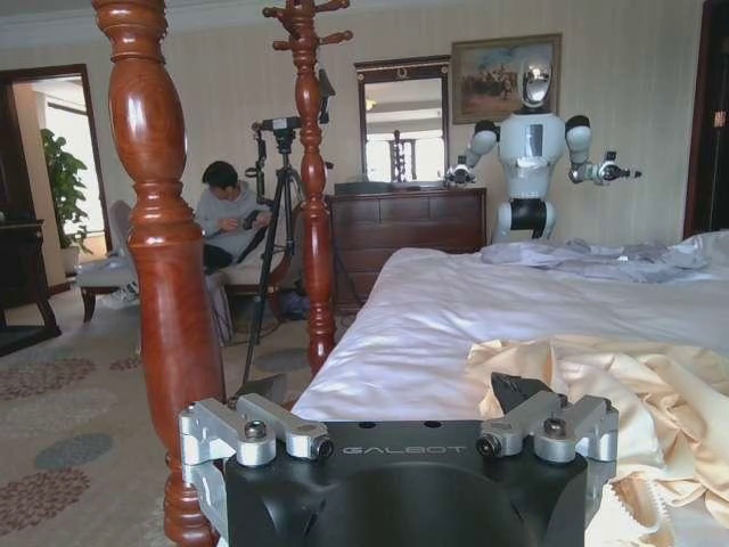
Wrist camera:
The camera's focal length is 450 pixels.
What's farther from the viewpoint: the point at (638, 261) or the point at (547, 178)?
the point at (547, 178)

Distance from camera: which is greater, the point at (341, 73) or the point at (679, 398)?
That's the point at (341, 73).

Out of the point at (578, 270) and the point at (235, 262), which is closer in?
Pretty sure it's the point at (578, 270).

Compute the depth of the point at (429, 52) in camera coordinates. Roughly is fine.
Roughly 3.5 meters from the viewpoint.

